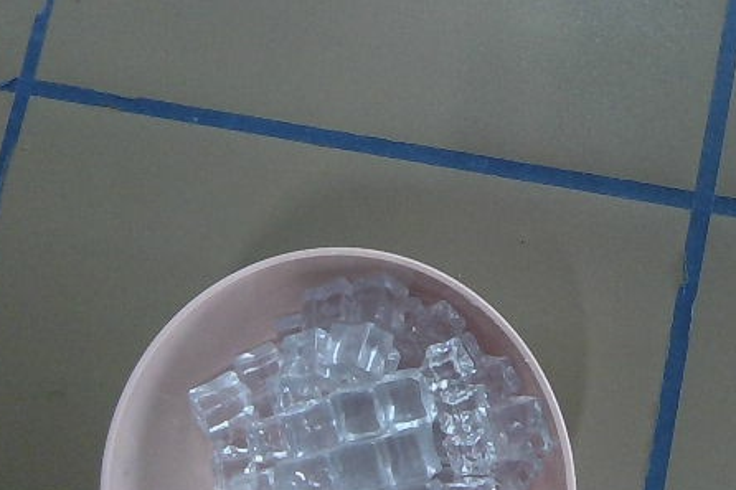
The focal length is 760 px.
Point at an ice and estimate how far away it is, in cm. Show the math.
Position in the image: (218, 401)
Opposite edges: (194, 415), (247, 388)
Apparent size = √((247 − 194)² + (415 − 388)²) = 59 px
Physical size ≈ 2.7 cm
Depth = focal length × physical size / apparent size = 760 × 2.7 / 59 = 34.8 cm
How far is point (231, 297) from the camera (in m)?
0.340
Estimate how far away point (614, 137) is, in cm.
41.4
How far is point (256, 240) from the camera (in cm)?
43.2
